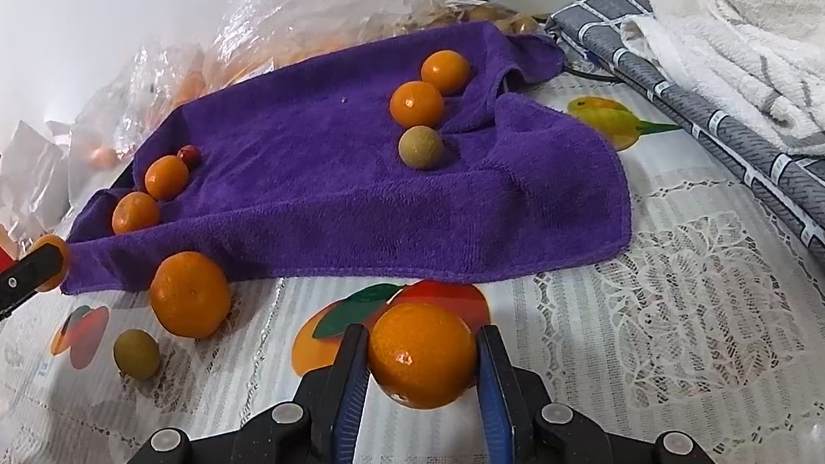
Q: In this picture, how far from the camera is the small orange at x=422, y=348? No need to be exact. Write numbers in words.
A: One hundred three millimetres.
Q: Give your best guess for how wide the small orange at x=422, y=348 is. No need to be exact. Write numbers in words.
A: Twenty-nine millimetres.
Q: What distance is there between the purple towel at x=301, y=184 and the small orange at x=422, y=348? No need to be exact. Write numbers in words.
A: One hundred seventy-one millimetres.
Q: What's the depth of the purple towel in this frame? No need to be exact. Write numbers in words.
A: Two hundred forty-five millimetres.
